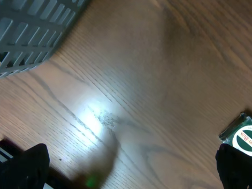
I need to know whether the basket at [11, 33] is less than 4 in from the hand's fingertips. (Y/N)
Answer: N
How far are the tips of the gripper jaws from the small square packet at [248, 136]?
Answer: 0.280 m
